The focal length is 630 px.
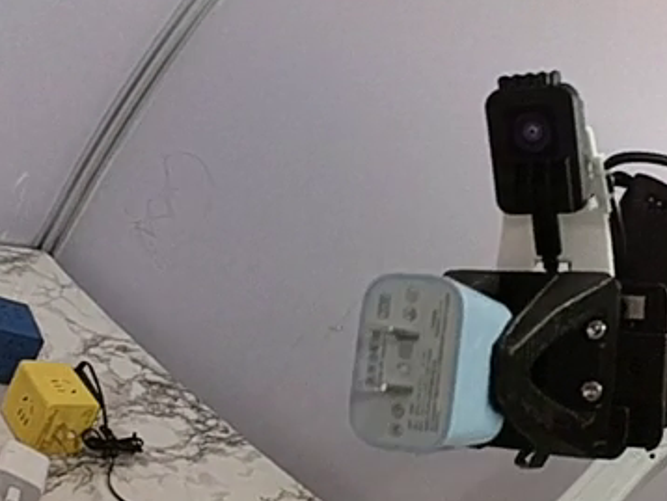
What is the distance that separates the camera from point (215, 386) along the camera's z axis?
837 millimetres

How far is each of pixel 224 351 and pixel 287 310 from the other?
0.11 meters

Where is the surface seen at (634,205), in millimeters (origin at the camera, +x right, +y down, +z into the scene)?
(145, -23, 280)

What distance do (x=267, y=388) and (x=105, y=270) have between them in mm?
309

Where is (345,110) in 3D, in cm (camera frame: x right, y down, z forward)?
(1.4, -18.3, 81.6)

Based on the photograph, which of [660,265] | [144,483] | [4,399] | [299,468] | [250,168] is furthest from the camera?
[250,168]

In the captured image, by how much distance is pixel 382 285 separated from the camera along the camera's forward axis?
0.15 meters

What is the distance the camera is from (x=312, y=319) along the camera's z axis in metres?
0.81

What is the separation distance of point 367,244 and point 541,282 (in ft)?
1.90

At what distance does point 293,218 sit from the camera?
82.3 cm

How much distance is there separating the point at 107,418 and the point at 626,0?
0.79 meters

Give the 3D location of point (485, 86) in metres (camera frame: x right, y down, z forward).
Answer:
(0.189, -0.209, 0.764)

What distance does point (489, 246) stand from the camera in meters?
0.75

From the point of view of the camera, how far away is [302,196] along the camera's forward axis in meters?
0.82

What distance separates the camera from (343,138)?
32.00 inches

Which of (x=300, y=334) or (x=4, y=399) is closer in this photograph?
(x=4, y=399)

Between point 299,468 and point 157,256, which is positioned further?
point 157,256

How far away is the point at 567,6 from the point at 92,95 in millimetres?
662

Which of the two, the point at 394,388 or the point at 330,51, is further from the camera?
the point at 330,51

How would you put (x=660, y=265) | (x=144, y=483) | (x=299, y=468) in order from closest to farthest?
(x=660, y=265)
(x=144, y=483)
(x=299, y=468)

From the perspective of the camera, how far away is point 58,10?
0.70 meters

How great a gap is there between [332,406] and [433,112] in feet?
1.30

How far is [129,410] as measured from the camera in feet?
2.17
